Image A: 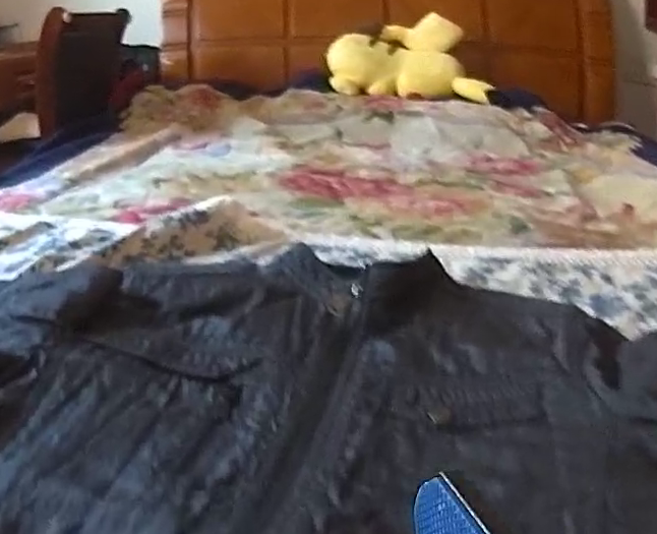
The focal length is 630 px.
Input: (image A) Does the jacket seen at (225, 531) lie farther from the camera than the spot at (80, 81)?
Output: no
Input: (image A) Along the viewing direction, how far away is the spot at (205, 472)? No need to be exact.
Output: 36 cm
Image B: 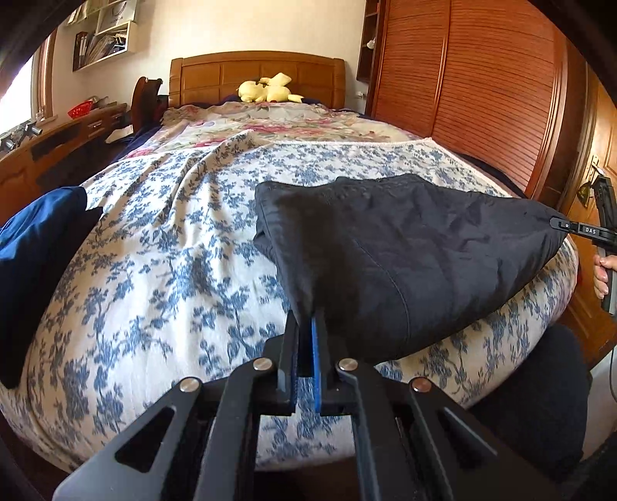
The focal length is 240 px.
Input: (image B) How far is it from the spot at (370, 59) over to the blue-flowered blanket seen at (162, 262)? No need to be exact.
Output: 226 cm
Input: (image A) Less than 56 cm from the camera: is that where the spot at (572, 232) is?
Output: no
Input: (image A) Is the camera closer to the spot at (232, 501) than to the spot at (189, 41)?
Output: yes
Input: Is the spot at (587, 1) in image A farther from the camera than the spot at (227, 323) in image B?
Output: yes
